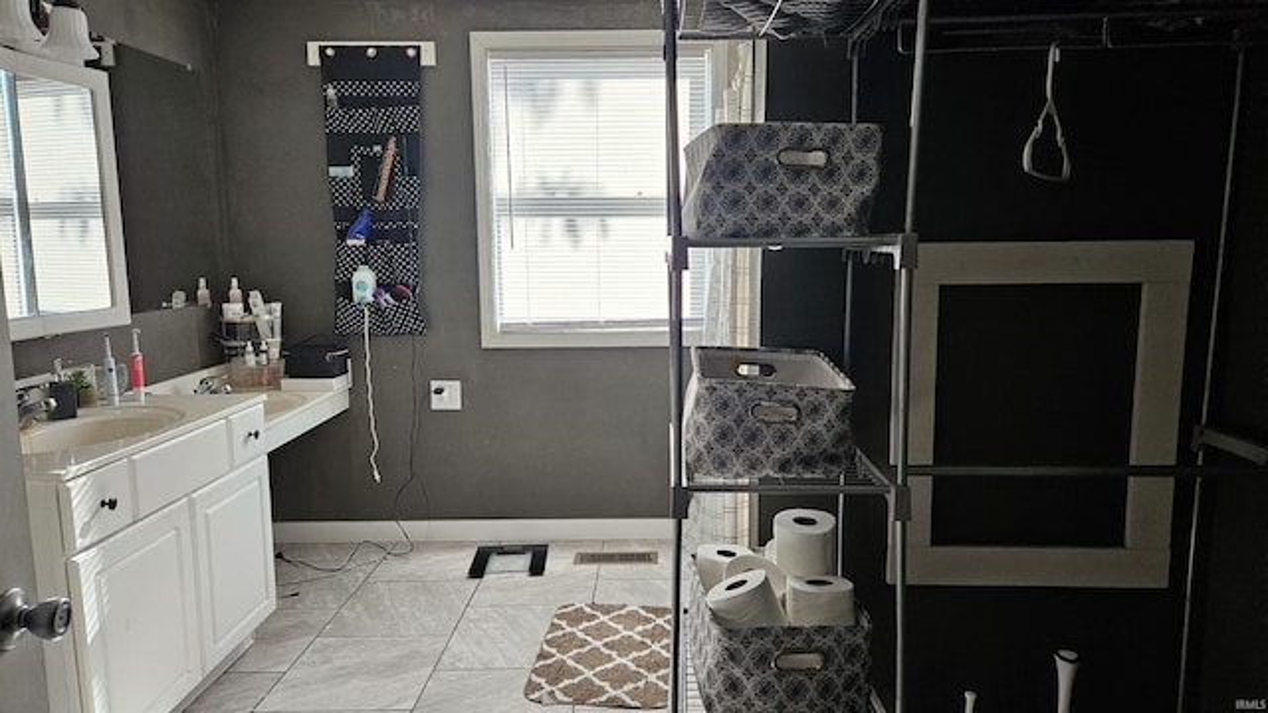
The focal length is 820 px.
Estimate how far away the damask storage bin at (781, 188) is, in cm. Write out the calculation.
Opposite edges: (683, 180), (880, 180)
Real span across the view ~ 34.5 cm
Span in pixels = 880 - 683 = 197 px
Distance = focal length * real span / span in pixels = 820 * 34.5 / 197 = 143.6 cm
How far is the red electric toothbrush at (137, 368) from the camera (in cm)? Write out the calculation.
Opposite edges: (134, 327), (139, 400)
Real span across the view ~ 24.2 cm
Span in pixels = sqrt((139 - 134)**2 + (400 - 327)**2) = 73 px
Distance = focal length * real span / span in pixels = 820 * 24.2 / 73 = 271.8 cm
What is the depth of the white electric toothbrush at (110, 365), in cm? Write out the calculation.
Opposite edges: (106, 334), (114, 405)
Real span across the view ~ 22.7 cm
Span in pixels = sqrt((114 - 106)**2 + (405 - 334)**2) = 71 px
Distance = focal length * real span / span in pixels = 820 * 22.7 / 71 = 262.2 cm
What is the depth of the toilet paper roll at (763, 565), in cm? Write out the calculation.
Opposite edges: (727, 563), (786, 582)
Real span across the view ~ 12.7 cm
Span in pixels = sqrt((786 - 727)**2 + (582 - 563)**2) = 62 px
Distance = focal length * real span / span in pixels = 820 * 12.7 / 62 = 168.0 cm
